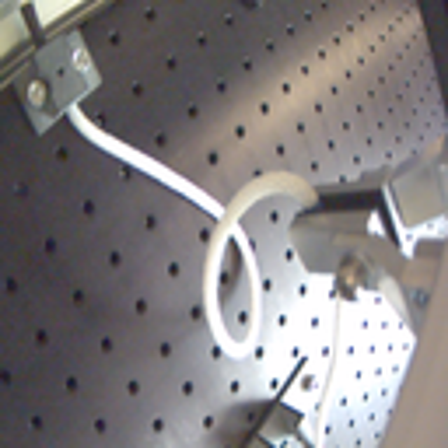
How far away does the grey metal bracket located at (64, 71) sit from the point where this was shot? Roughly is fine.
It's 16 centimeters away.
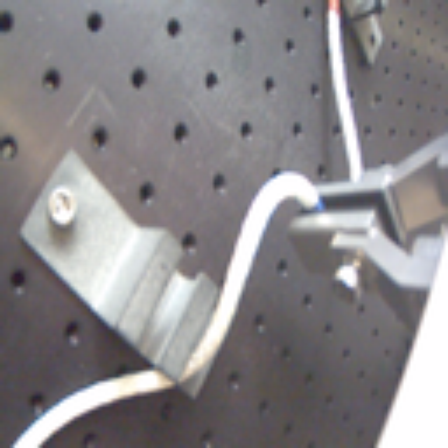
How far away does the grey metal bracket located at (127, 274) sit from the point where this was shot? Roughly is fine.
It's 12 centimeters away.
